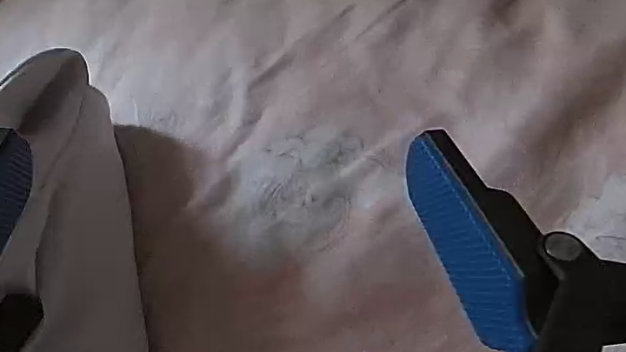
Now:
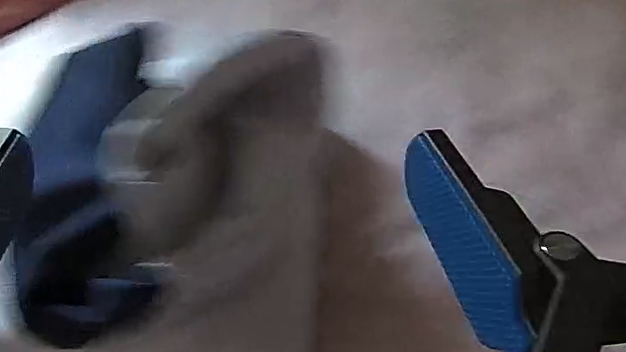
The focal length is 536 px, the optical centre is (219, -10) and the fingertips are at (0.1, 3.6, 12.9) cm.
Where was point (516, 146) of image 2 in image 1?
[299, 86]
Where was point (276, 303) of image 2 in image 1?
[109, 320]
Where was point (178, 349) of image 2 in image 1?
out of view
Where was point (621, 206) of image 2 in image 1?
[422, 118]
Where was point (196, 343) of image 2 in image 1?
out of view
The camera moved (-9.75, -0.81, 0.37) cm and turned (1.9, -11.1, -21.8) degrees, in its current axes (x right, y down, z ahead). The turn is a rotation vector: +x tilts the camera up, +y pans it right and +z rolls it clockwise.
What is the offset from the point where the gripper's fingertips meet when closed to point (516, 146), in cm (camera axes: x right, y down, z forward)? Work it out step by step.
Match in image 1: (299, 86)
Lens distortion: too large to triangulate
Estimated depth ~ 26.0 cm
Right of the camera ~ 16.7 cm
Down from the camera ~ 8.8 cm
From the fingertips = (right, down, depth) - fingertips = (16.7, 8.8, 26.0) - (0.1, 3.6, 12.9) = (16.6, 5.2, 13.1) cm
Between the fingers? no
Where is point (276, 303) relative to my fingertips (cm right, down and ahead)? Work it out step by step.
Match in image 1: (109, 320)
Lens distortion: too large to triangulate
Estimated depth ~ 20.5 cm
Right of the camera ~ 2.5 cm
Down from the camera ~ 13.7 cm
From the fingertips = (right, down, depth) - fingertips = (2.5, 13.7, 20.5) - (0.1, 3.6, 12.9) = (2.4, 10.1, 7.6) cm
Between the fingers? no
